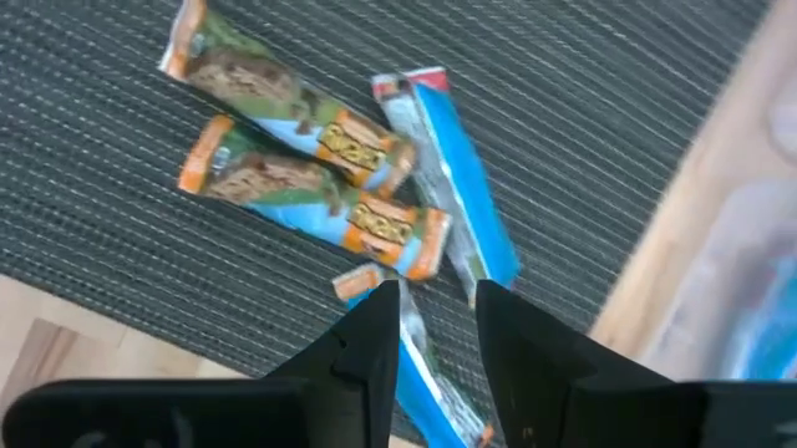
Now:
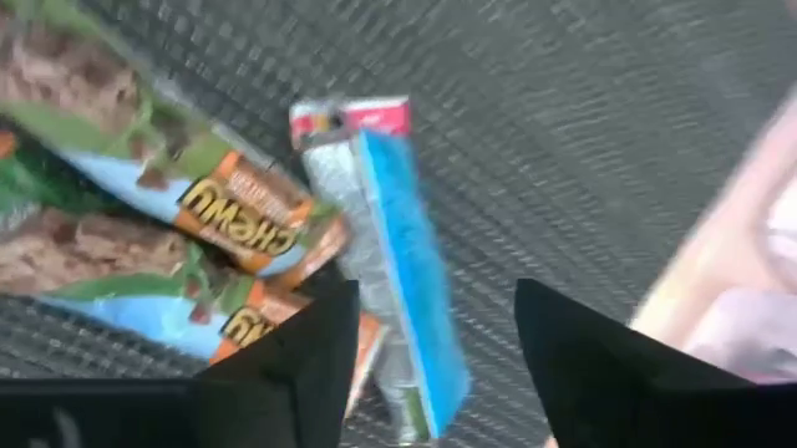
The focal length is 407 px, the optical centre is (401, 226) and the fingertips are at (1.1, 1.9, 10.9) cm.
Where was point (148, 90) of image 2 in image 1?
[296, 80]
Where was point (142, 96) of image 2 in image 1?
[294, 84]
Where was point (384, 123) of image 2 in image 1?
[431, 84]
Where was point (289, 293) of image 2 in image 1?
[385, 199]
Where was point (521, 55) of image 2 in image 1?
[522, 25]
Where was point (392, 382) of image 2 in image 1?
[460, 252]
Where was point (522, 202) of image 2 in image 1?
[541, 128]
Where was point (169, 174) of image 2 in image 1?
[312, 124]
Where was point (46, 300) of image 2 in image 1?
[254, 205]
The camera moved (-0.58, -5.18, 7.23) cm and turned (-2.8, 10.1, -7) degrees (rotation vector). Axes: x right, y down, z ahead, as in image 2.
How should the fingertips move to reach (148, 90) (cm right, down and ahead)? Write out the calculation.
Same point in image 1: (296, 80)
Lens distortion: small
Corrected for the turn = (296, 80) rotated by (2.8, -10.1, 7) degrees = (234, 30)
Parallax in x = 234 - 148 = 86 px
Pixels from centre = 234 - 401 = -167 px
Depth = (focal length * move right - pixels from centre * move ahead) / parallax = (407 * (-0.58) - (-167) * 7.23) / 86 = (-236.06 - (-1207.41)) / 86 = 971.35 / 86 = 11.3 cm
Right of the camera = (x - centre x) * depth / focal length = (148 - 401) * 11.3 / 407 = -7.0 cm
Down from the camera = (y - centre y) * depth / focal length = (90 - 226) * 11.3 / 407 = -3.8 cm
Offset = (right, down, depth) - fingertips = (-7.0, -3.8, 11.3) - (1.1, 1.9, 10.9) = (-8.1, -5.7, 0.4) cm
Between the fingers? no
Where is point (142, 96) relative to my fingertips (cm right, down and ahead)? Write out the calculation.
Same point in image 1: (294, 84)
Lens distortion: small
Corrected for the turn = (294, 84) rotated by (2.8, -10.1, 7) degrees = (231, 34)
Parallax in x = 231 - 142 = 89 px
Pixels from centre = 231 - 401 = -170 px
Depth = (focal length * move right - pixels from centre * move ahead) / parallax = (407 * (-0.58) - (-170) * 7.23) / 89 = (-236.06 - (-1229.1)) / 89 = 993.04 / 89 = 11.2 cm
Right of the camera = (x - centre x) * depth / focal length = (142 - 401) * 11.2 / 407 = -7.1 cm
Down from the camera = (y - centre y) * depth / focal length = (96 - 226) * 11.2 / 407 = -3.6 cm
Offset = (right, down, depth) - fingertips = (-7.1, -3.6, 11.2) - (1.1, 1.9, 10.9) = (-8.2, -5.5, 0.3) cm
Between the fingers? no
